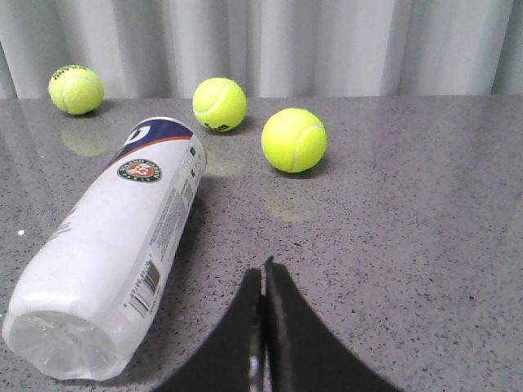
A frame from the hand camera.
What does the arm have to do, in the gripper's frame, to bring its fingertips to the can at pixel x=84, y=304 (cm)?
left by 8.6 centimetres, down by 4.9 centimetres, forward by 6.2 centimetres
